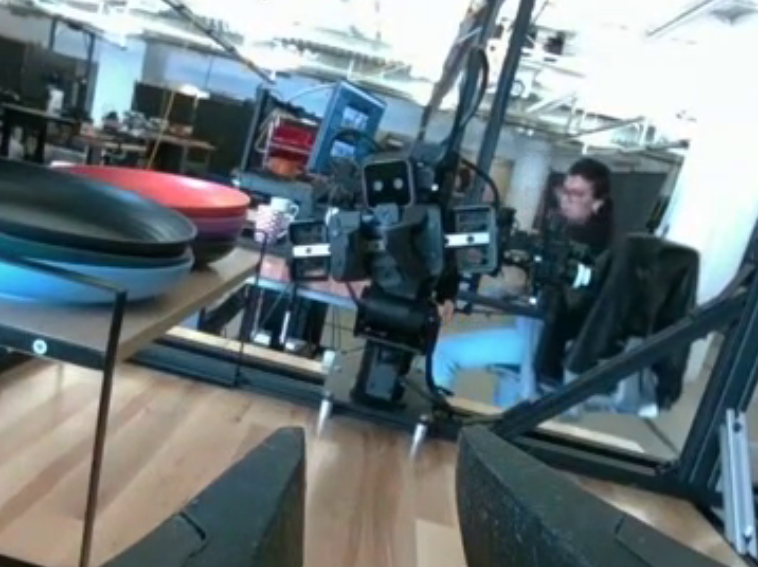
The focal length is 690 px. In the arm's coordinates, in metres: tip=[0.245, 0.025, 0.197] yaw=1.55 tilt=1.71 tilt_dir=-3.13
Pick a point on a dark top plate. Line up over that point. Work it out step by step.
Dark top plate: at (51, 206)
Spot straight below the gripper: below the image
Error right in the image: about -0.213 m
Error up in the image: about 0.395 m
Image right, in the arm's axes = (cos(yaw), sin(yaw)) = (cos(1.55), sin(1.55)) = (0.021, 1.000)
Image up, in the arm's axes = (-sin(yaw), cos(yaw)) = (-1.000, 0.021)
Move = error right * image right + error up * image up = -0.213 * (0.021, 1.000) + 0.395 * (-1.000, 0.021) = (-0.399, -0.205) m
Target = tip + move = (0.245, 0.025) + (-0.399, -0.205) = (-0.154, -0.180) m
Distance to move = sqrt((-0.399)^2 + (-0.205)^2) = 0.449 m
Lined up already (within 0.02 m)? 0.449 >= 0.02, so no
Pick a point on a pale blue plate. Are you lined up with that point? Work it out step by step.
Pale blue plate: at (9, 269)
Spot straight below the gripper: below the image
Error right in the image: about -0.172 m
Error up in the image: about 0.245 m
Image right, in the arm's axes = (cos(yaw), sin(yaw)) = (cos(1.55), sin(1.55)) = (0.021, 1.000)
Image up, in the arm's axes = (-sin(yaw), cos(yaw)) = (-1.000, 0.021)
Move = error right * image right + error up * image up = -0.172 * (0.021, 1.000) + 0.245 * (-1.000, 0.021) = (-0.249, -0.167) m
Target = tip + move = (0.245, 0.025) + (-0.249, -0.167) = (-0.004, -0.142) m
Distance to move = sqrt((-0.249)^2 + (-0.167)^2) = 0.300 m
Lined up (within 0.02 m)? 0.300 >= 0.02, so no
